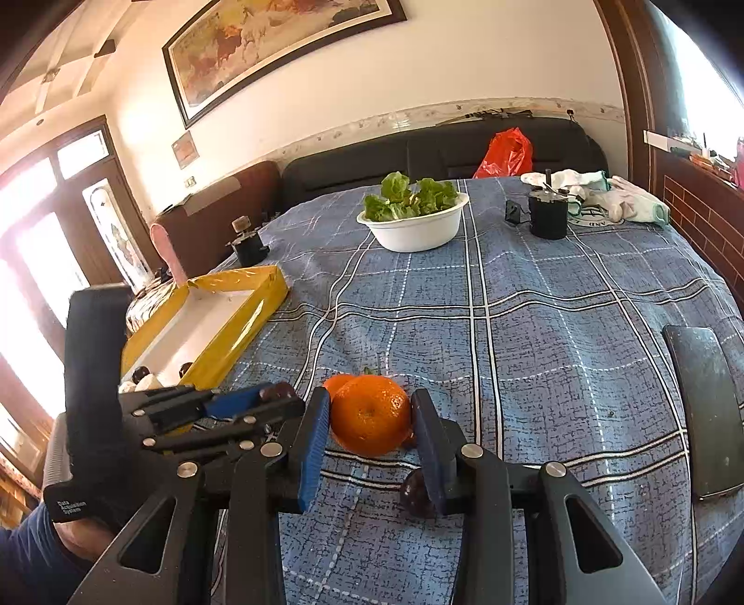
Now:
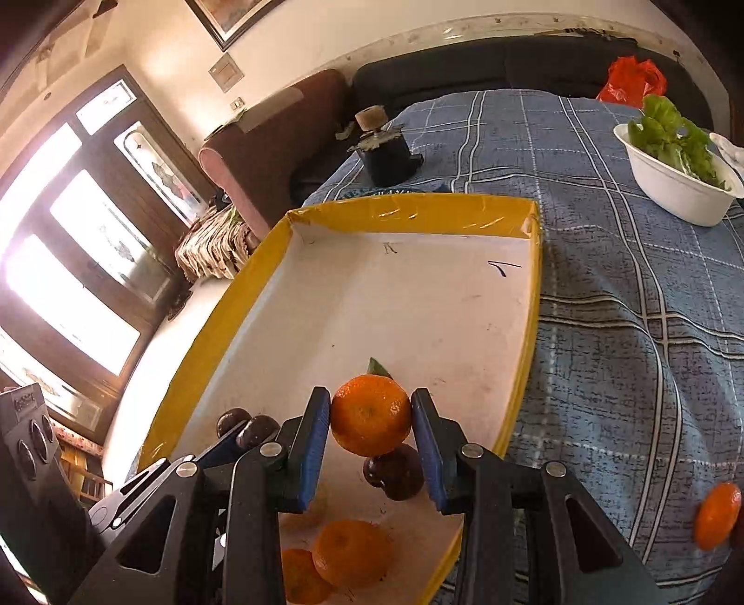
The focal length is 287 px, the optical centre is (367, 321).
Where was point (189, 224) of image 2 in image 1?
[136, 290]
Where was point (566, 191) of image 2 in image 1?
[327, 257]
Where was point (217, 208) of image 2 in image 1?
[161, 280]
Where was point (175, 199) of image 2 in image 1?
[126, 264]
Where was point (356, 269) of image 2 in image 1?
[212, 310]
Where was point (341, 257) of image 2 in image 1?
[208, 305]
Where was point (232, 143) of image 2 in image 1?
[177, 223]
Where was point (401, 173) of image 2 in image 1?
[256, 258]
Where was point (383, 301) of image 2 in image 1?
[216, 321]
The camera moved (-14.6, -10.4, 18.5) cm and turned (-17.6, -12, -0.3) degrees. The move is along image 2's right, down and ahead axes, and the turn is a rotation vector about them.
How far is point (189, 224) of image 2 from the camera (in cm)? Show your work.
Match in image 1: (136, 290)
Lens distortion: too large to triangulate
Depth by eye ≈ 245.0 cm
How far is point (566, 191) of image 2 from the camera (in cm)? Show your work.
Match in image 1: (327, 257)
Lens distortion: too large to triangulate
Depth by eye ≈ 18.4 cm
